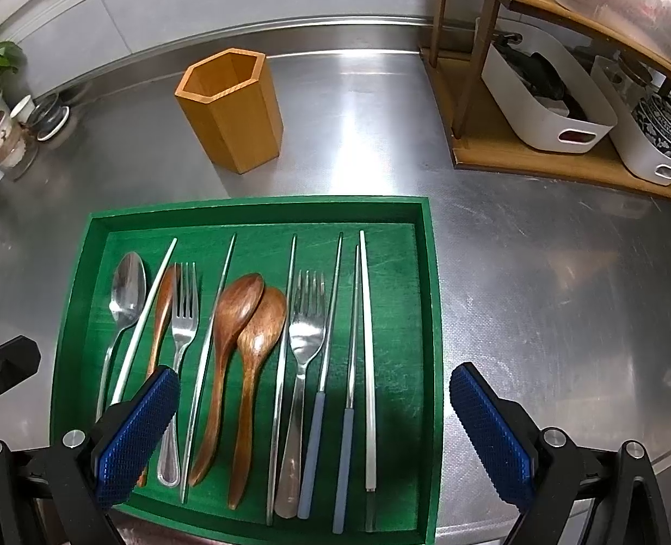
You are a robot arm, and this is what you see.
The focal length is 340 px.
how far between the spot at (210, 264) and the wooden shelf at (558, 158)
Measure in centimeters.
The distance is about 39.1 centimeters.
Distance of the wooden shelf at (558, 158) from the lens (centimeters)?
31.0 centimeters or so.
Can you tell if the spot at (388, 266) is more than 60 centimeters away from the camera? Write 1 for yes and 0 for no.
0
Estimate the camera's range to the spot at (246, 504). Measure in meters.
The spot at (246, 504) sits about 0.200 meters away.
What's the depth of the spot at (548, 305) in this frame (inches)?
It's roughly 10.2 inches from the lens.
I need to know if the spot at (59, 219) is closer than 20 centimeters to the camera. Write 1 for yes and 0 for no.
0
